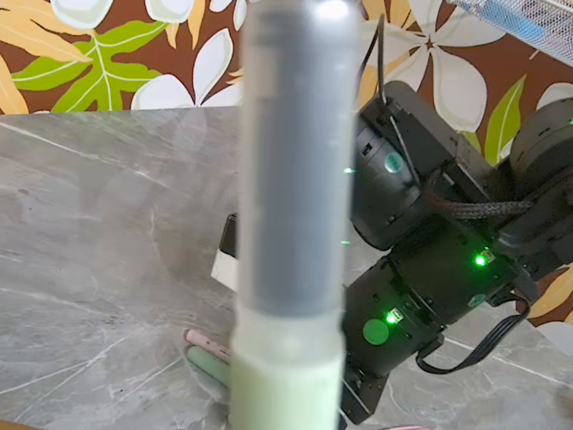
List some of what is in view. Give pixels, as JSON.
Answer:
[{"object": "pale green pen", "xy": [288, 387]}]

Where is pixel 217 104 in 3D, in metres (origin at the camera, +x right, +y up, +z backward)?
(-0.107, 0.152, -0.775)

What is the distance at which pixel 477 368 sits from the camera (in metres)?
0.54

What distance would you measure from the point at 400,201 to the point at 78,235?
0.30 meters

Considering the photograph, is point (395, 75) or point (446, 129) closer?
point (446, 129)

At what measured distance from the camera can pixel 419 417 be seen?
1.474ft

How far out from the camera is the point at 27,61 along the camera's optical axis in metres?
0.53

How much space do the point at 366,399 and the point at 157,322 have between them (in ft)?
0.64

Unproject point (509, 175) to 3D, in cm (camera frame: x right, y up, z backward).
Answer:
(11.9, 1.8, -27.6)

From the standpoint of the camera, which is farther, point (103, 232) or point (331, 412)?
point (103, 232)

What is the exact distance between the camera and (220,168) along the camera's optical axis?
63.0 cm

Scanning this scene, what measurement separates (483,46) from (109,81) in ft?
1.62

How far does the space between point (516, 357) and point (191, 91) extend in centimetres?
53.4

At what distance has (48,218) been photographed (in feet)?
1.45

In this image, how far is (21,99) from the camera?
54.3 cm

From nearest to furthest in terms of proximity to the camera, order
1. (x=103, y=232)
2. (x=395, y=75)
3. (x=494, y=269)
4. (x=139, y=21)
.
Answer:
(x=494, y=269) < (x=103, y=232) < (x=139, y=21) < (x=395, y=75)

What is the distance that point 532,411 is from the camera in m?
0.53

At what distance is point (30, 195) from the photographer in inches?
17.96
